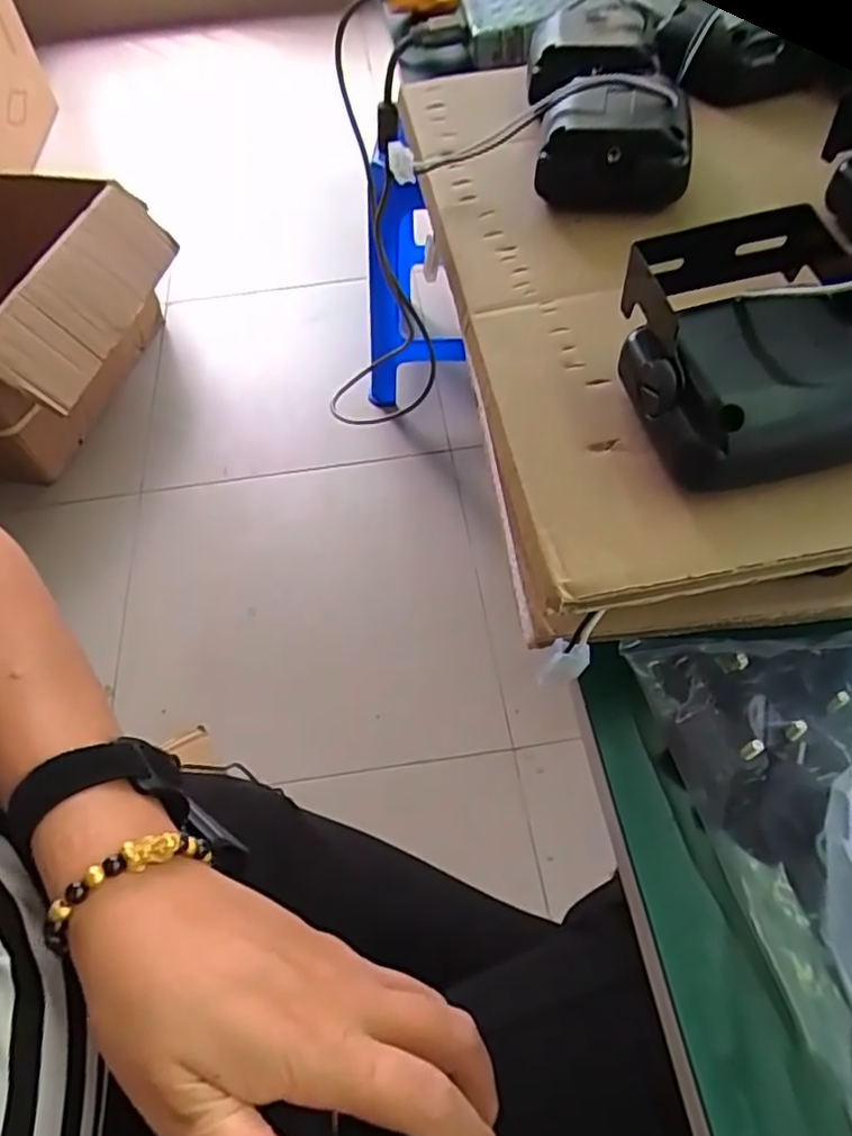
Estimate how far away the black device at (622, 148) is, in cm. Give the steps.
Edges: (538, 153), (691, 153)
Physical span ~ 6.6 cm
Span in pixels = 691 - 538 = 153 px
Focal length ~ 690 px
Depth = focal length * physical span / span in pixels = 690 * 6.6 / 153 = 29.8 cm
